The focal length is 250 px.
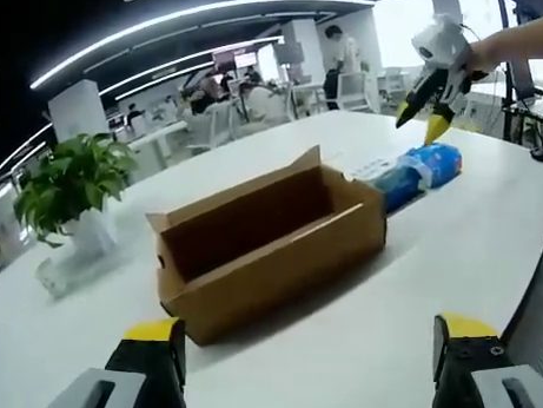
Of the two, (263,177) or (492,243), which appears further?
(263,177)

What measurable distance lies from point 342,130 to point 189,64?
6.055 meters

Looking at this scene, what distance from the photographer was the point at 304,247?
0.869ft

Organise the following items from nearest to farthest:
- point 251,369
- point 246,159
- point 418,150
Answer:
point 251,369
point 418,150
point 246,159

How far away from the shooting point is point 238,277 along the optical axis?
9.69 inches

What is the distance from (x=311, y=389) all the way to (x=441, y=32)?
457mm

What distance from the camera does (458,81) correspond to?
25.2cm

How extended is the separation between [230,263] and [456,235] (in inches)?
14.05

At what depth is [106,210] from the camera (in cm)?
55.5

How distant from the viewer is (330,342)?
0.231 metres

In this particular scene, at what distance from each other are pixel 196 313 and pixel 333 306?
158 millimetres

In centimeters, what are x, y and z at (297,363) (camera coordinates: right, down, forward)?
(2.2, 16.5, 21.9)

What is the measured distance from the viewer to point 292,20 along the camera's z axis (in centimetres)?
505.2

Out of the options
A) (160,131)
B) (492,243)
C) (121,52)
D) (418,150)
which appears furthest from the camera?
(121,52)

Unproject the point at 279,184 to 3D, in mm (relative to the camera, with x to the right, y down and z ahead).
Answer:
(13, -31, 401)

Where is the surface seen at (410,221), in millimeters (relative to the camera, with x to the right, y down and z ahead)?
(223, 26, 358)

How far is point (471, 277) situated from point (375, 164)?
0.256 meters

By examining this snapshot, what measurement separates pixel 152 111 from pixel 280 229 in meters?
6.250

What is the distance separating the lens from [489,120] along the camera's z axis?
5.417ft

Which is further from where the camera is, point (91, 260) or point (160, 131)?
point (160, 131)

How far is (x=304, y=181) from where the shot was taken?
41.4 centimetres

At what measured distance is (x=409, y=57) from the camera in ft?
13.444

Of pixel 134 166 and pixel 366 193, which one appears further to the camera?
pixel 134 166
